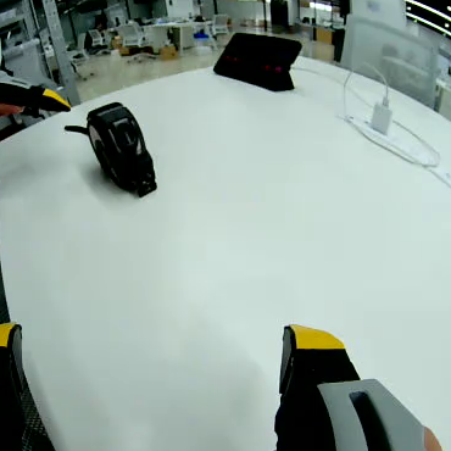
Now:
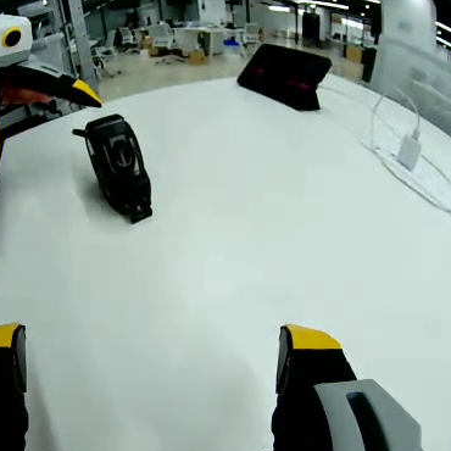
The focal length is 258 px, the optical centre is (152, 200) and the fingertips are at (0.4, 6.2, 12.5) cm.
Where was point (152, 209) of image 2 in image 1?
[157, 183]
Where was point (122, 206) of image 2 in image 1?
[129, 183]
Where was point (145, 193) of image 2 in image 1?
[149, 169]
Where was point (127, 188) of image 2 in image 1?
[132, 167]
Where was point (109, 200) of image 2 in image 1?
[115, 180]
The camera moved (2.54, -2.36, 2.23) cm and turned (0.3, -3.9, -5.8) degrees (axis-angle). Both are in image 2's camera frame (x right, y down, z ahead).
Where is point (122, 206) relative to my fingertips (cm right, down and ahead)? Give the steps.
Match in image 1: (129, 183)
Lens distortion: small
Without the rotation = (129, 183) rotated by (-0.3, 3.9, 5.8) degrees = (148, 183)
Shift in x = 148 - 122 = 26 px
Pixels from centre = 148 - 152 = -4 px
Depth = (focal length × move right - pixels from centre × move ahead) / shift = (258 × 2.54 - (-4) × 2.23) / 26 = (655.32 - (-8.92)) / 26 = 664.24 / 26 = 25.5 cm
Right of the camera = (x - centre x) × depth / focal length = (122 - 152) × 25.5 / 258 = -3.0 cm
Down from the camera = (y - centre y) × depth / focal length = (206 - 200) × 25.5 / 258 = 0.6 cm
From the fingertips = (right, down, depth) - fingertips = (-3.0, 0.6, 25.5) - (0.4, 6.2, 12.5) = (-3.4, -5.6, 13.0) cm
Is that point where the fingertips would close? no
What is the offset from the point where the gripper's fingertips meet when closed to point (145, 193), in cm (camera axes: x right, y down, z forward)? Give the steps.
Match in image 1: (149, 169)
Lens distortion: small
Without the rotation = (149, 169) rotated by (-0.3, 3.9, 5.8) degrees = (170, 171)
Shift in x = 170 - 145 = 25 px
Pixels from centre = 170 - 152 = 18 px
Depth = (focal length × move right - pixels from centre × move ahead) / shift = (258 × 2.54 - 18 × 2.23) / 25 = (655.32 - 40.14) / 25 = 615.18 / 25 = 24.6 cm
Right of the camera = (x - centre x) × depth / focal length = (145 - 152) × 24.6 / 258 = -0.7 cm
Down from the camera = (y - centre y) × depth / focal length = (193 - 200) × 24.6 / 258 = -0.7 cm
From the fingertips = (right, down, depth) - fingertips = (-0.7, -0.7, 24.6) - (0.4, 6.2, 12.5) = (-1.1, -6.9, 12.1) cm
Is that point where the fingertips would close? no
